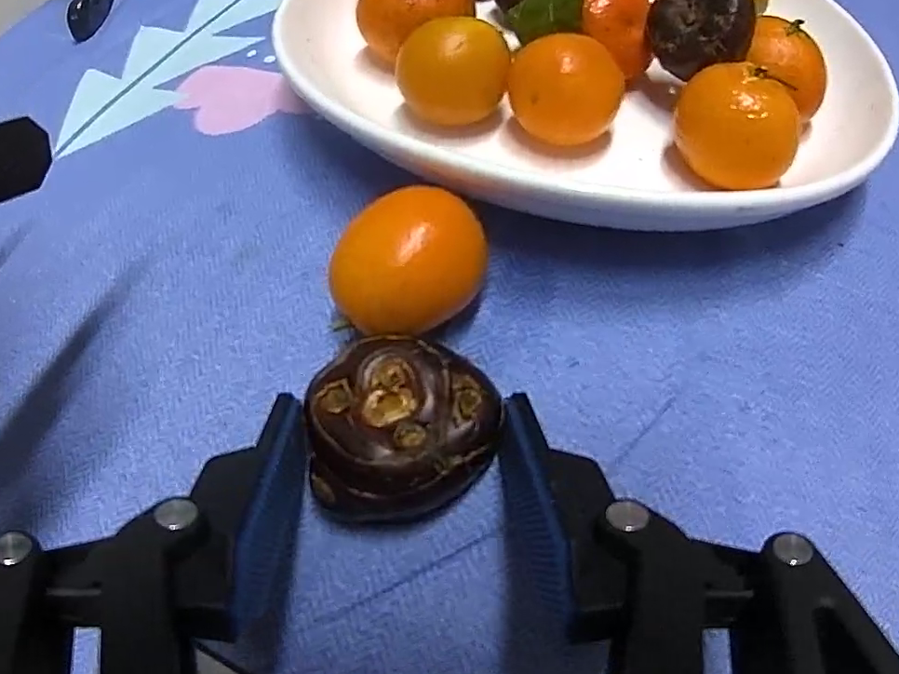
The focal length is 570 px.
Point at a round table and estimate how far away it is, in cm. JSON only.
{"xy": [819, 415], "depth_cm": 11.5}
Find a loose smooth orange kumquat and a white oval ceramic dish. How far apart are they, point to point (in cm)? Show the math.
Loose smooth orange kumquat: at (408, 258), depth ≈ 12.8 cm
White oval ceramic dish: at (586, 199), depth ≈ 12.5 cm
Offset in the image plane ≈ 4.3 cm
Depth offset = 12.8 − 12.5 = 0.3 cm
Straight-line distance = √(offset in the image plane² + depth offset²) = √(4.3² + 0.3²) = 4.3 cm
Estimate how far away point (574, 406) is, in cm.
13.0
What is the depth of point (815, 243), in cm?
15.0
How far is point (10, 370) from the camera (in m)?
0.155
